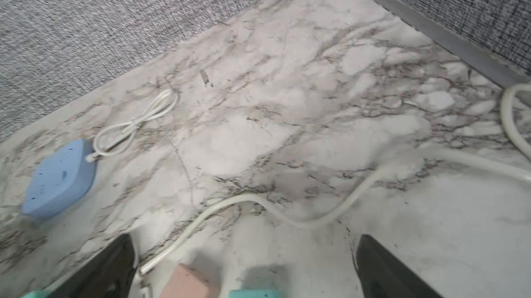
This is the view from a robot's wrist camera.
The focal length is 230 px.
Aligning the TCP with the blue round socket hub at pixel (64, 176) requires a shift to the left.
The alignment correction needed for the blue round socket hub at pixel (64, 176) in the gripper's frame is 0.28 m to the left and 0.13 m down.
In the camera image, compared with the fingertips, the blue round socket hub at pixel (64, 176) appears higher.
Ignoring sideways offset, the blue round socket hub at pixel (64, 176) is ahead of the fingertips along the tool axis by 0.20 m.
